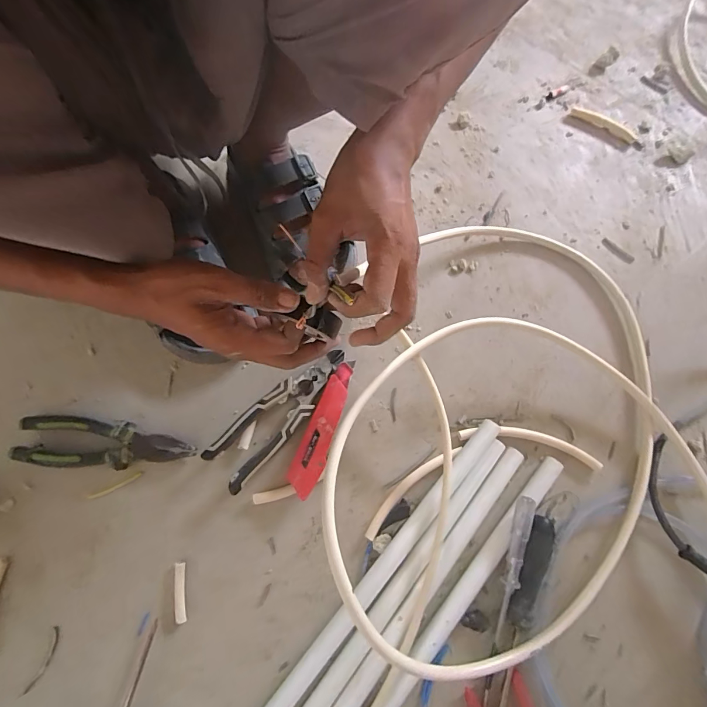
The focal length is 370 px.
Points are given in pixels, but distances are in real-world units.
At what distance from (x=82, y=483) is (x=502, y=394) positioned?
19.02 inches

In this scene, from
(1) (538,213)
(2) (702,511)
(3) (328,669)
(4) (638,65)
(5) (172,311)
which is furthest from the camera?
(4) (638,65)

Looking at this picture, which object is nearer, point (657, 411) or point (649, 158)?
point (657, 411)

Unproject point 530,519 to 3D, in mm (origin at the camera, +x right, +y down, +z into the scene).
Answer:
(177, 167, 369)

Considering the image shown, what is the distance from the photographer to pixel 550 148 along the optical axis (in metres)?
0.544

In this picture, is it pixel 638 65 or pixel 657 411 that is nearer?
pixel 657 411

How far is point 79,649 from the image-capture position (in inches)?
14.26

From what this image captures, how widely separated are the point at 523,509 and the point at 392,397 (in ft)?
0.581

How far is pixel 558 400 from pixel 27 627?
1.999ft

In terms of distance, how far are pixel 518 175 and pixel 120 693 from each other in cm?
74.8

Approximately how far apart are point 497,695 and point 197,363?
45.9cm

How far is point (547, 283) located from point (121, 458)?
1.773ft

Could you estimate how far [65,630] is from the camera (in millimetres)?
368

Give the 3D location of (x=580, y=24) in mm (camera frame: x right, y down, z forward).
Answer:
(371, -536, 617)

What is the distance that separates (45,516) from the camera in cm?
40.2

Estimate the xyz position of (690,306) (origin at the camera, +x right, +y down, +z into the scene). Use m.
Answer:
(0.429, -0.059, 0.470)

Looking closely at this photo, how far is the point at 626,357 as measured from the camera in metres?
0.450

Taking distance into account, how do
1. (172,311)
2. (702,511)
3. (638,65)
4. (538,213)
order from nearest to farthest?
(172,311) → (702,511) → (538,213) → (638,65)

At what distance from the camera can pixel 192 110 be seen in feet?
0.988

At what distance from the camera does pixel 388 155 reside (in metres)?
0.263

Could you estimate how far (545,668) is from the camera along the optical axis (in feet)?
1.132

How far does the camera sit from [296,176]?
0.432 metres

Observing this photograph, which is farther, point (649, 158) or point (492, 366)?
point (649, 158)
